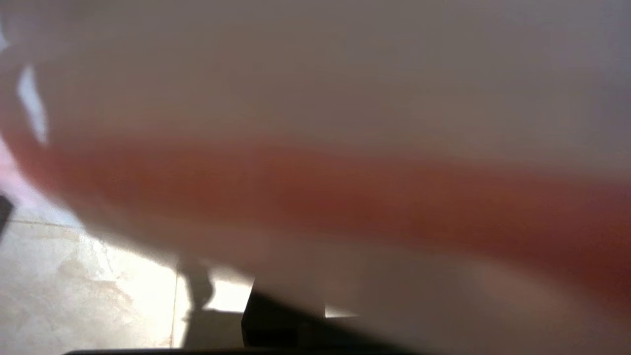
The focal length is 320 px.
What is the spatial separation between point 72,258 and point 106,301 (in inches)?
3.15

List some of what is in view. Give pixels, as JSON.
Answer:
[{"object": "full trash bag", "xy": [345, 187]}]

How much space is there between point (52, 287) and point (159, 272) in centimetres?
12.7

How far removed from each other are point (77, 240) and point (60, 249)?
0.023m

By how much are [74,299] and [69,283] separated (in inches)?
1.02

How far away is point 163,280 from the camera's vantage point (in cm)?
44.1

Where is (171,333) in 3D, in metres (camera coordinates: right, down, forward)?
(-0.217, 0.227, 0.482)

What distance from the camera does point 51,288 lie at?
406 millimetres

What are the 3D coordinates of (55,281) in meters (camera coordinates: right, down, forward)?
(-0.328, 0.126, 0.403)

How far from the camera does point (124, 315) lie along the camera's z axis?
0.451 meters

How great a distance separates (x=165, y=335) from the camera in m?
0.480

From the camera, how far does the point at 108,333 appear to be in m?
0.458

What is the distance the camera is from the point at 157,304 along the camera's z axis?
0.456 meters

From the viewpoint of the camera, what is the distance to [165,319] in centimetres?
47.0

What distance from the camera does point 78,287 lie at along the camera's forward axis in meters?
0.414
